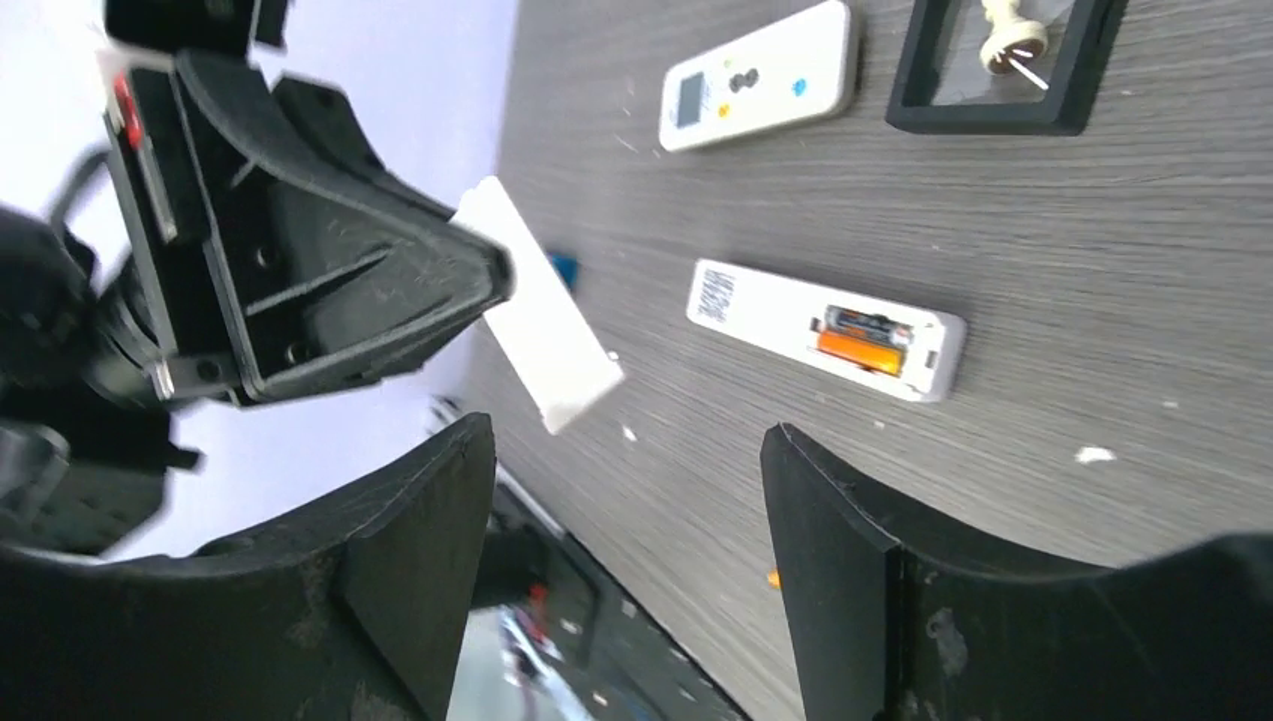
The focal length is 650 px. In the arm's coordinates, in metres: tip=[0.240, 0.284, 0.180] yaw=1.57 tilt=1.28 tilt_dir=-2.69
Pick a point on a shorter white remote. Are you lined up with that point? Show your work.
Shorter white remote: pixel (775, 78)
Going straight down, the gripper lands at: (996, 447)
Offset right in the image ≈ -0.076 m
Offset up in the image ≈ 0.179 m
Image right, in the arm's axes = (cos(yaw), sin(yaw)) = (cos(1.57), sin(1.57)) = (0.001, 1.000)
Image up, in the arm's axes = (-sin(yaw), cos(yaw)) = (-1.000, 0.001)
Move = offset right × image right + offset up × image up = -0.076 × (0.001, 1.000) + 0.179 × (-1.000, 0.001) = (-0.179, -0.076) m
Target = tip + move = (0.240, 0.284) + (-0.179, -0.076) = (0.061, 0.208) m
Length of the move = √((-0.179)² + (-0.076)²) = 0.194 m
Lined up (within 0.02 m)? 0.194 ≥ 0.02, so no
